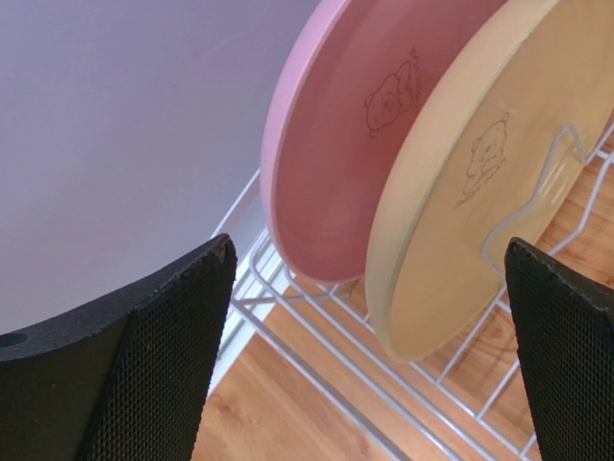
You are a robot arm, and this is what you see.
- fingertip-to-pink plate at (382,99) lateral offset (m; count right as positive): 0.005
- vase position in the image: No vase in this image
